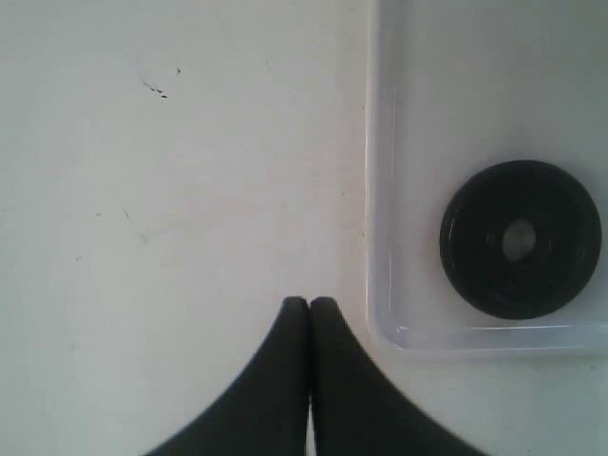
Looking at this photo, what's the depth of the black plate at pixel x=522, y=238? Reply in plain English.
26.8cm, roughly.

Looking at this photo, what's the depth of the point at x=218, y=356? Reply in plain English.
26.7cm, roughly.

Looking at this photo, what's the depth of the point at x=110, y=207? Reply in plain English.
25.9cm, roughly.

